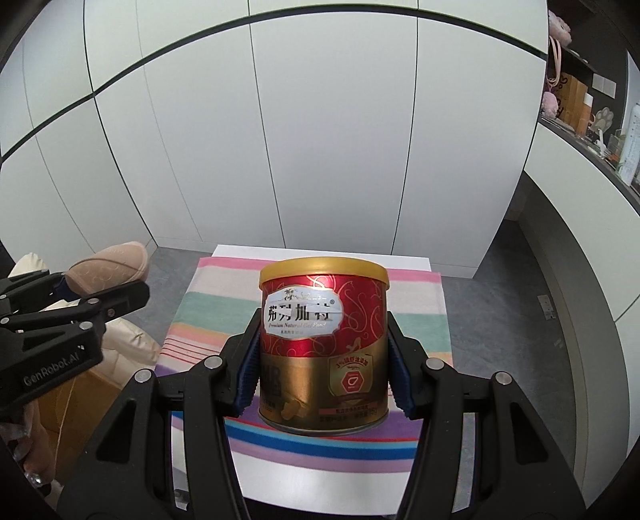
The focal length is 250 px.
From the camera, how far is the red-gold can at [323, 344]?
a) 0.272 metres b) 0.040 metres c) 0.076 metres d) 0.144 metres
c
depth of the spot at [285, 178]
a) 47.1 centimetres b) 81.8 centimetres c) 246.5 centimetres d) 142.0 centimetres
b
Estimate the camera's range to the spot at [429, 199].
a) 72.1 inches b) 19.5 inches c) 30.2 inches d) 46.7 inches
c
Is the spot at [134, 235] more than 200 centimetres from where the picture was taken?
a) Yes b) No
b
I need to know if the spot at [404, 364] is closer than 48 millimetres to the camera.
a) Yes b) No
b
